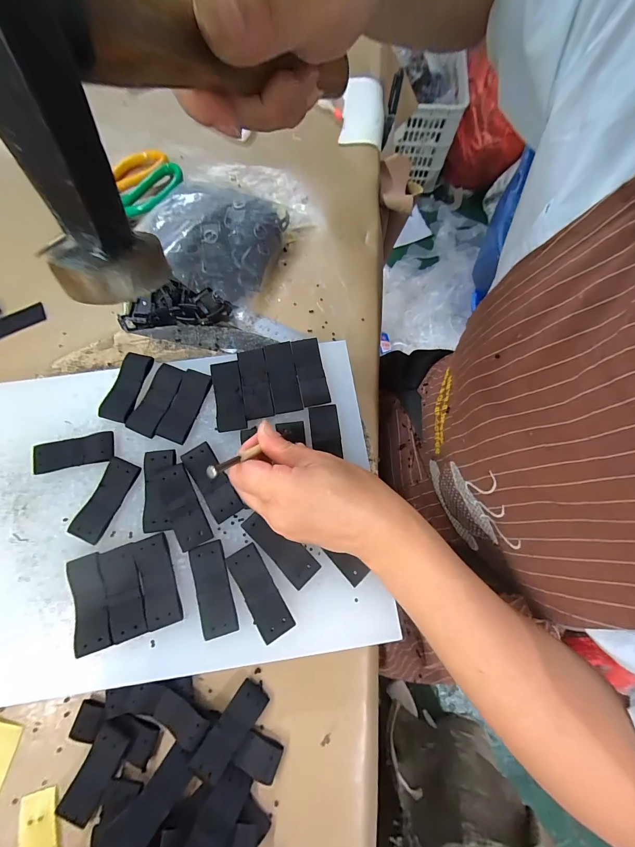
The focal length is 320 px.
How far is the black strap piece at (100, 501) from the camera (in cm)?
26.6
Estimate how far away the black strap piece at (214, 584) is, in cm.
24.6
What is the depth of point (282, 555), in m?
0.252
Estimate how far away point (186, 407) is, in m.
0.287
